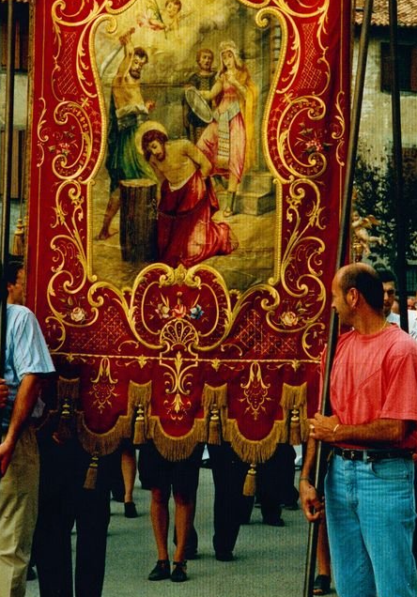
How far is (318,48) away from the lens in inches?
238

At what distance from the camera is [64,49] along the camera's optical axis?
20.8 ft

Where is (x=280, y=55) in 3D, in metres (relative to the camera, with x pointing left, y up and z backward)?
(-0.33, 1.11, -6.10)

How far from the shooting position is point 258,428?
242 inches

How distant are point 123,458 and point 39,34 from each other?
4849 mm

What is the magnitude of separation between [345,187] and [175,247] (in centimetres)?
93

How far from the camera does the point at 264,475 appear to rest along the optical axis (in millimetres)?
9723

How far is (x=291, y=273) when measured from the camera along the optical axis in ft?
20.1

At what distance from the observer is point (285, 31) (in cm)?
607

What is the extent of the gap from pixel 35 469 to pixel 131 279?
1.00 m

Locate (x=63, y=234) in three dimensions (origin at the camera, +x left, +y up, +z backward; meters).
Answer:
(0.70, 0.31, -6.36)

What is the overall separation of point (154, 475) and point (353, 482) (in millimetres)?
2784

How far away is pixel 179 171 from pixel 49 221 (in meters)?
0.70

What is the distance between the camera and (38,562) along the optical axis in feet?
21.6

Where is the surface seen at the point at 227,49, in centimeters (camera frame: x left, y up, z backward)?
(-9, 115, -615)

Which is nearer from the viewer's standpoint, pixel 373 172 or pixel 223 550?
pixel 223 550

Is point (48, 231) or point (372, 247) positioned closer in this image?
point (48, 231)

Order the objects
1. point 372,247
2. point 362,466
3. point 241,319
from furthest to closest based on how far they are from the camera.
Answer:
1. point 372,247
2. point 241,319
3. point 362,466

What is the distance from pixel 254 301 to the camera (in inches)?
242

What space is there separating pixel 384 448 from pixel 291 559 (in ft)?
12.2

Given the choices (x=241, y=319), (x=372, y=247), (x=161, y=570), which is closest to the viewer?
(x=241, y=319)

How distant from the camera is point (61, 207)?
636 centimetres

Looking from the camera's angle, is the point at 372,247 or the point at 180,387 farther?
the point at 372,247
